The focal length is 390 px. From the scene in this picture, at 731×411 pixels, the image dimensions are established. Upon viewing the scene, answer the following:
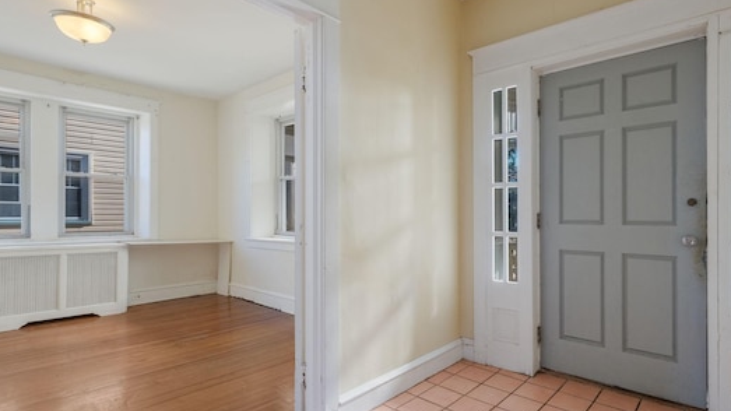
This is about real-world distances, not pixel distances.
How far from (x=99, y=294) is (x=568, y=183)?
4.98m

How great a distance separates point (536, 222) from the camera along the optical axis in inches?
106

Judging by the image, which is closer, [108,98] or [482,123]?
[482,123]

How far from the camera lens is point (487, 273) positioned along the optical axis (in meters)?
2.88

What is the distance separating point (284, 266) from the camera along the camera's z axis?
4.76 metres

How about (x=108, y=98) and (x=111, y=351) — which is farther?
(x=108, y=98)

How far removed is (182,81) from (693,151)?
515cm

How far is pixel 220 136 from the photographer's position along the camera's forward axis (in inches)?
228

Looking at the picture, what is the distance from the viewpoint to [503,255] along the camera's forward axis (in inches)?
111

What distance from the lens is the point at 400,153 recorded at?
2.61 meters

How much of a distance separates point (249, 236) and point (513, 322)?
3.59 metres

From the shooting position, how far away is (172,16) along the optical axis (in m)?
3.38

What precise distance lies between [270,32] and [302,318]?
2.67m

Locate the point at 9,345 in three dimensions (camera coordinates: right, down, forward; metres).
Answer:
(-3.09, 1.24, 3.67)

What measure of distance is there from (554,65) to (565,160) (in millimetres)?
653

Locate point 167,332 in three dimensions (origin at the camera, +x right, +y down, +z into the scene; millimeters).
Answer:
(-1920, 1245, 3973)

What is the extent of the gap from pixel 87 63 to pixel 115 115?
890mm

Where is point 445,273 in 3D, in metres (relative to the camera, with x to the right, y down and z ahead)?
(0.62, 0.52, 2.96)

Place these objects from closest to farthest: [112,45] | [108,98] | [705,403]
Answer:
1. [705,403]
2. [112,45]
3. [108,98]

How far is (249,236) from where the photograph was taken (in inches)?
206

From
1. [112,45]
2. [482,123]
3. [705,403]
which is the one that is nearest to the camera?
[705,403]

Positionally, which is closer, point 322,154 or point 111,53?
point 322,154

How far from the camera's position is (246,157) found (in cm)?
526
